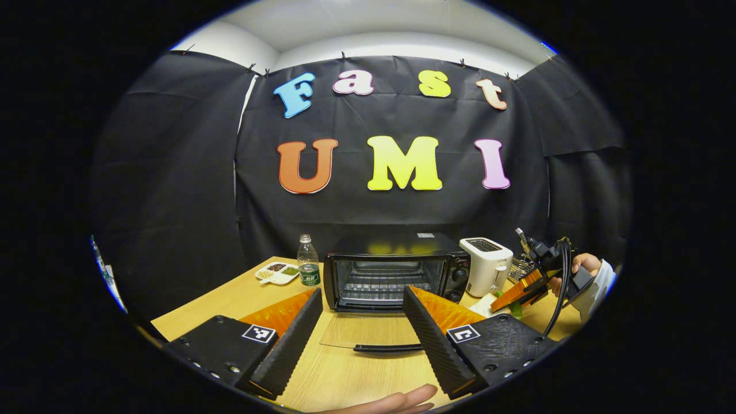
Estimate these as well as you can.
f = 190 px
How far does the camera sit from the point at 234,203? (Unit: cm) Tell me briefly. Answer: Close to 76.6cm.
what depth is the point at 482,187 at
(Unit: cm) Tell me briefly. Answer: About 74.6cm.
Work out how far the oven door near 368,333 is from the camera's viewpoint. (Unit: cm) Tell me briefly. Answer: About 32.0cm.
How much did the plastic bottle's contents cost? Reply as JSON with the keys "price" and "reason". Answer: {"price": null, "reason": "The photo doesn't show what it cost, so I can't tell."}
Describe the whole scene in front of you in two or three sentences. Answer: I'm looking through a fisheye lens at a light wooden table with a black oven in the middle, a bottle and a white divided dish to its left, and a white toaster to its right. Behind the table hangs a black cloth with colourful letters spelling "Fast UMI". My two gripper jaws reach in from the bottom, and on the right a person's hand is holding another black and orange gripper.
